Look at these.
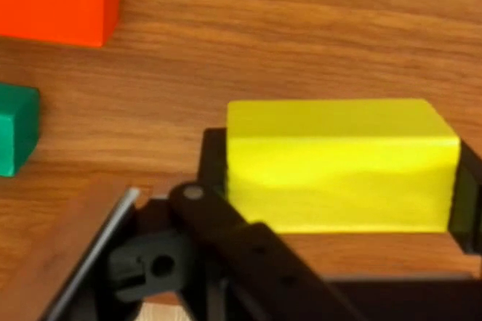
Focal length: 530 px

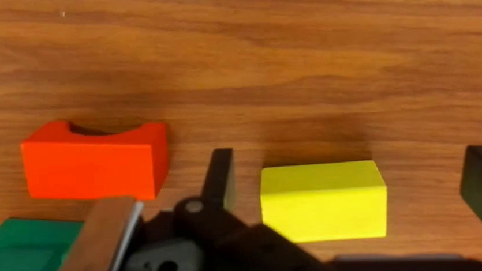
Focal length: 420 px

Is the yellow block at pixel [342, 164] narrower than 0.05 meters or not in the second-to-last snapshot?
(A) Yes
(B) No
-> (A)
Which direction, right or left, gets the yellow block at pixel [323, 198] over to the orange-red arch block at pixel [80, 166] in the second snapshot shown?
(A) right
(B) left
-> (B)
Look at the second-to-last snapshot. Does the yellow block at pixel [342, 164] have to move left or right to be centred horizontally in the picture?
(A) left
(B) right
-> (A)
